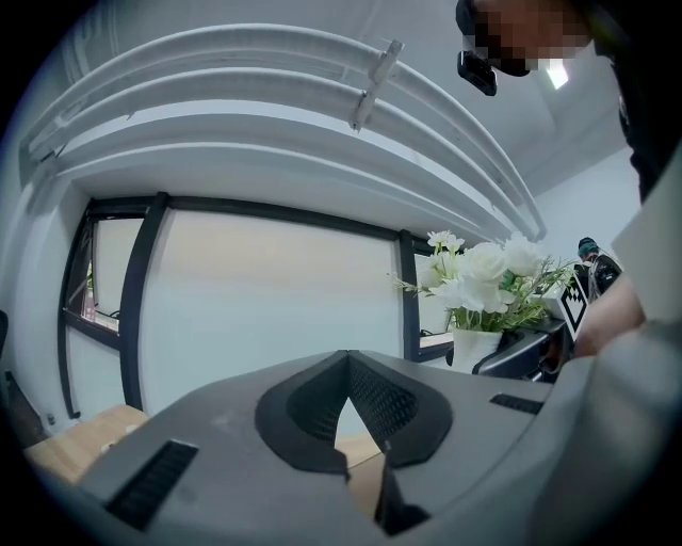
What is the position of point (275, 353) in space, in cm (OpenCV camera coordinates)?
(-33.2, 40.5, 72.5)

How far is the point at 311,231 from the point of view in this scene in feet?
3.098

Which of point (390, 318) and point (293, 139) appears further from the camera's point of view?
point (390, 318)

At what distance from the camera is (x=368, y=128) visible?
23.08 inches

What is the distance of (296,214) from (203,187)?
1.795 feet

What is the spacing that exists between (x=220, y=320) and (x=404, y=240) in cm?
121.7

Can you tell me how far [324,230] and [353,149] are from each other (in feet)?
1.607

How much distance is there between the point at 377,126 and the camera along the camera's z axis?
0.574m

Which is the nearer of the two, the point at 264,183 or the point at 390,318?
the point at 264,183

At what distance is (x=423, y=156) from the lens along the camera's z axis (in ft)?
2.383

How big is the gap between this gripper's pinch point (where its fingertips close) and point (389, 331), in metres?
0.970

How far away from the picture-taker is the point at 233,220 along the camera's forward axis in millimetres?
793

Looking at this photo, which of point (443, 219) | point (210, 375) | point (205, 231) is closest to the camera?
point (210, 375)

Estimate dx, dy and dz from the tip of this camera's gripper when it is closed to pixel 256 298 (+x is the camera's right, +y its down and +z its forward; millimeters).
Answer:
(-441, 75, 646)

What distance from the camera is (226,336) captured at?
2.165 ft

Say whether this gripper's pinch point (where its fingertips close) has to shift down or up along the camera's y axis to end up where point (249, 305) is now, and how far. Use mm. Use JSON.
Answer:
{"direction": "down", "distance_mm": 111}

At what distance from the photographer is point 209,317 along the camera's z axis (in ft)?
2.129

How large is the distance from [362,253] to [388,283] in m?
0.264

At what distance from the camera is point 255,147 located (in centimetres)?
59.8

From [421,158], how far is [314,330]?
1116 millimetres

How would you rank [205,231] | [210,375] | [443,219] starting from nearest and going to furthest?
[210,375]
[205,231]
[443,219]

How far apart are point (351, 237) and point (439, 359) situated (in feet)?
3.772

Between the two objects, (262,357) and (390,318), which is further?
(390,318)

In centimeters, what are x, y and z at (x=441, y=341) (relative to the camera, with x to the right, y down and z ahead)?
(94.8, 65.7, 132.3)

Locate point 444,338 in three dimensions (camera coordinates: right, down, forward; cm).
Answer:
(100.8, 64.6, 136.0)

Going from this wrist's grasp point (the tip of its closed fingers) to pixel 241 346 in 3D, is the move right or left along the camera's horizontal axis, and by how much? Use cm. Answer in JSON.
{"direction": "left", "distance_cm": 49.9}

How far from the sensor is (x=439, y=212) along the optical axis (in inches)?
36.08
